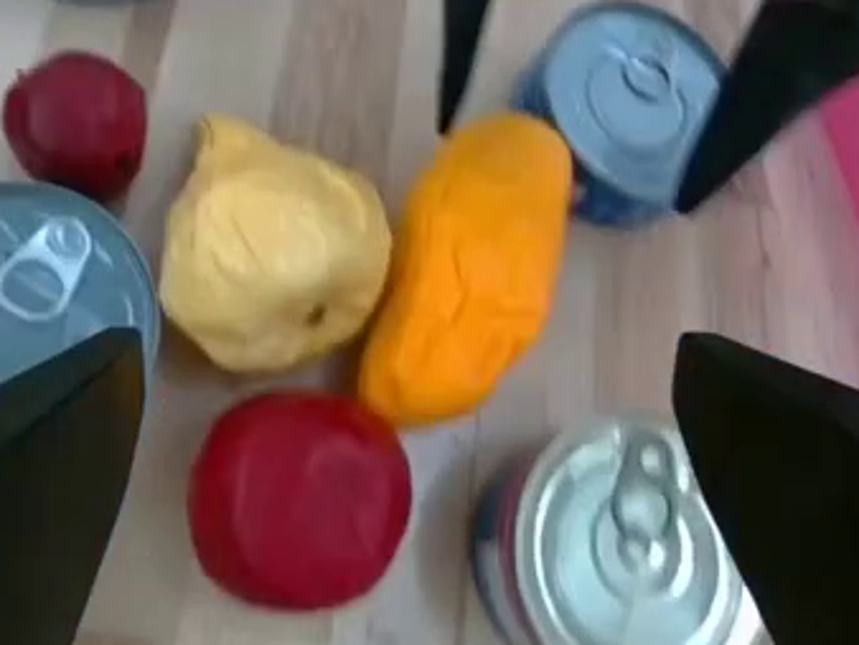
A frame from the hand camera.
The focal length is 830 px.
From which side should air be blown at the yellow fruit at (273, 270) to move it toward the photo's middle, right or left? Answer: Left.
Suppose a sheet of paper hides the photo's right half. Would most of the tin at (3, 272) be hidden? Answer: No.
